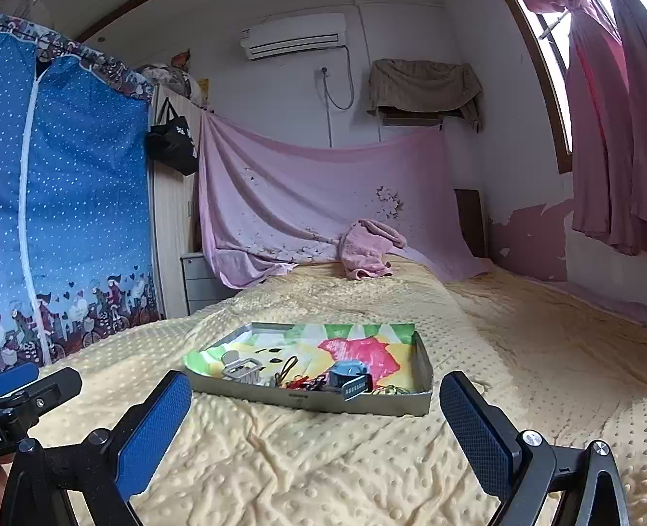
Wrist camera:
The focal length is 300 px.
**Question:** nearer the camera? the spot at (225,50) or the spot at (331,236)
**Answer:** spot at (331,236)

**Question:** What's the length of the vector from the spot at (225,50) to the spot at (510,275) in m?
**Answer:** 2.66

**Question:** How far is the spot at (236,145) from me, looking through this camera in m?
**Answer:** 1.89

